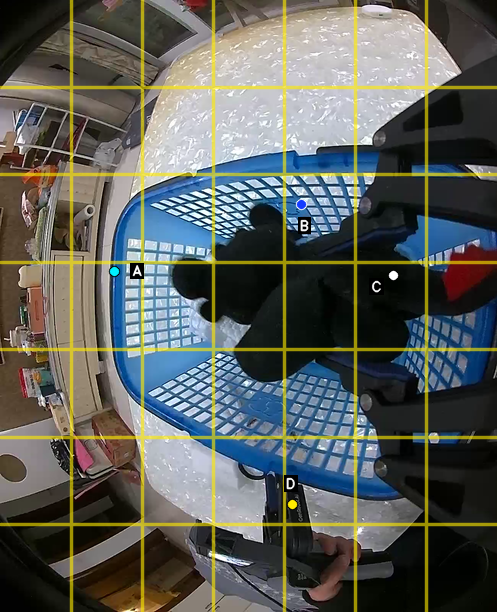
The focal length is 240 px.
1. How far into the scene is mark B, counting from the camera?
16.1 cm
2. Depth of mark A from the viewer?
18.0 cm
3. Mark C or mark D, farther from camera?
mark D
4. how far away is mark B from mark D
26.2 cm
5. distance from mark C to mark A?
21.0 cm
